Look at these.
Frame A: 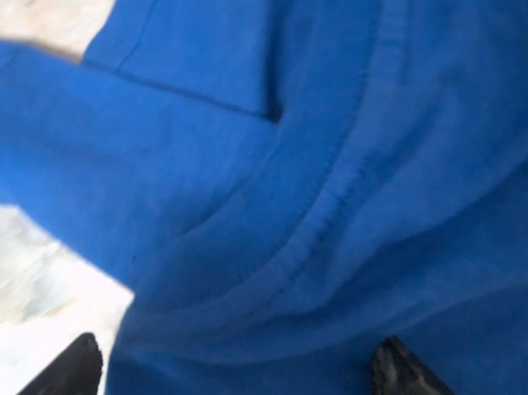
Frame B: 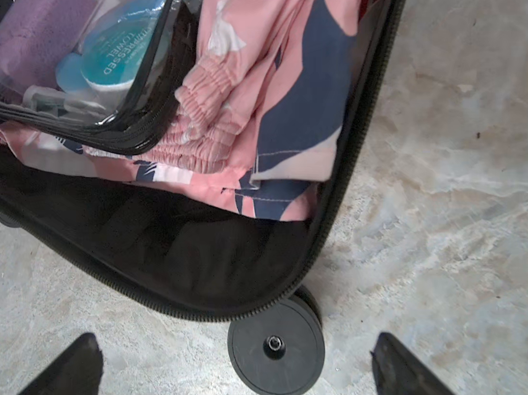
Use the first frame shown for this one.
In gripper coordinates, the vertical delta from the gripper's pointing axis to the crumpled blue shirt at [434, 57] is 2.8 inches up.
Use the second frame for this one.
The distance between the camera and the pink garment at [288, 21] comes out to 5.5 inches.
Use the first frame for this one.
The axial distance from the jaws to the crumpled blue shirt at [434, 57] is 1.4 inches.
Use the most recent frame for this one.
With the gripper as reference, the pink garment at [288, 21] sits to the right.
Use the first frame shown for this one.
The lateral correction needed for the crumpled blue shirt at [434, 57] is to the right.
